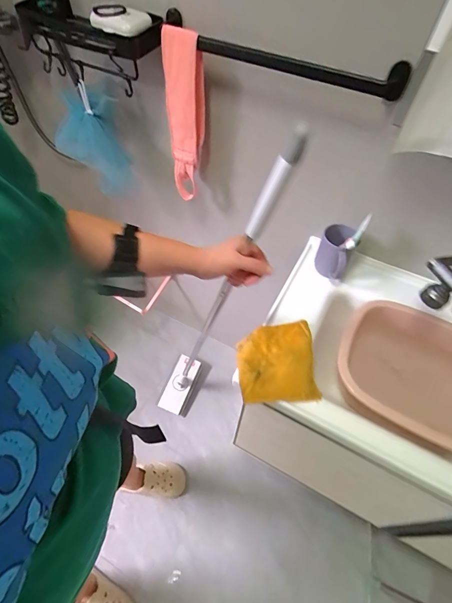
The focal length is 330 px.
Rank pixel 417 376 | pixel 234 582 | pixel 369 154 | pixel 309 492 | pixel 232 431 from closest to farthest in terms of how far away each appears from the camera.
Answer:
pixel 369 154 → pixel 417 376 → pixel 234 582 → pixel 309 492 → pixel 232 431

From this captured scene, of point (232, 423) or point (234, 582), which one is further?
point (232, 423)

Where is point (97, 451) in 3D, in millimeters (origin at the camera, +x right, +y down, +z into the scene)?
(-129, 150, 326)

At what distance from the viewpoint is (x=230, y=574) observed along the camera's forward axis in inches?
43.05

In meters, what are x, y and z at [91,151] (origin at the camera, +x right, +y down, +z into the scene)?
(-0.354, -0.395, 0.861)

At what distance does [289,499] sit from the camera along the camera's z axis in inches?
48.56

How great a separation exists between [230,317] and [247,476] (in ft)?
2.083

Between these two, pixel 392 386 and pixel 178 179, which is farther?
pixel 178 179

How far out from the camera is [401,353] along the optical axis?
0.756 meters

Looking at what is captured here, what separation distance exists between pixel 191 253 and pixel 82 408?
30.5cm

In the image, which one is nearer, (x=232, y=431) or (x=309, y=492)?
(x=309, y=492)

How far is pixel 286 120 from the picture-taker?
0.663 meters

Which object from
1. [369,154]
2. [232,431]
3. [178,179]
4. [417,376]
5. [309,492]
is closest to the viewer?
[369,154]

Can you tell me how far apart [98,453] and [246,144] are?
733 mm

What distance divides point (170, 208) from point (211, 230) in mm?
181

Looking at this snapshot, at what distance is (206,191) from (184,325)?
77.6 centimetres

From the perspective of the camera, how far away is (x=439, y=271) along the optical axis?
0.588 meters

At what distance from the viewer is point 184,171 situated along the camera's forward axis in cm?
84.9

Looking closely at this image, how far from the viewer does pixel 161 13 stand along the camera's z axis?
685mm

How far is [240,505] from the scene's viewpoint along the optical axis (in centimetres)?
122.5

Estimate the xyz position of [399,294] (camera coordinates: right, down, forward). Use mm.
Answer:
(414, -16, 778)

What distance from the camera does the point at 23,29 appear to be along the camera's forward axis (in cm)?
78.8

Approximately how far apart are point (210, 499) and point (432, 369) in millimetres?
927
